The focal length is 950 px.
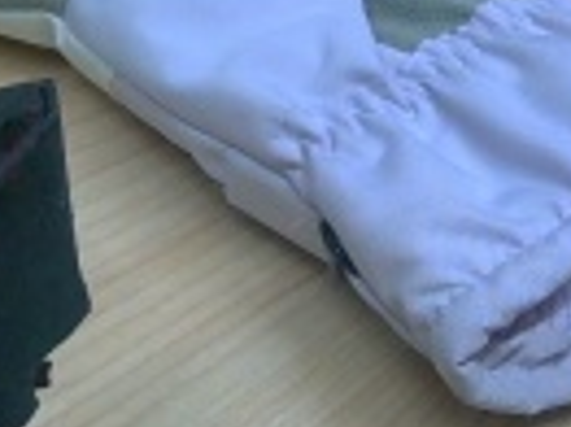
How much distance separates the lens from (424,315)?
14.1cm

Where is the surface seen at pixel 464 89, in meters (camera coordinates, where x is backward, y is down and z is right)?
(-0.172, -0.023, 0.033)

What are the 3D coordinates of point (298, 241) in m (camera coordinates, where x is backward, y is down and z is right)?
(-0.184, 0.005, 0.003)

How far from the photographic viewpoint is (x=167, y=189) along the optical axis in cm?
20.6

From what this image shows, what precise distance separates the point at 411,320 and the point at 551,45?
0.067 meters

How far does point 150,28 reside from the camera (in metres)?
0.200

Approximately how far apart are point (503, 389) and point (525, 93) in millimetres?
56

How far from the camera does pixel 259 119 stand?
176 millimetres

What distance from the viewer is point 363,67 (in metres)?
0.179

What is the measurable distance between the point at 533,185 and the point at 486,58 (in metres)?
0.035

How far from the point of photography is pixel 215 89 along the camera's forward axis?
18.4cm

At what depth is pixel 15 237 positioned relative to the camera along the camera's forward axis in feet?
0.277

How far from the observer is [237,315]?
17.8cm

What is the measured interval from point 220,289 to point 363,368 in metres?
0.033

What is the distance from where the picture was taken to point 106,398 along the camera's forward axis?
0.166 m

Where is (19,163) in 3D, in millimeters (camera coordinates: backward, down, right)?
(-83, -4, -22)

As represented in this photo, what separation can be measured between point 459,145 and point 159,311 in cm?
6.2
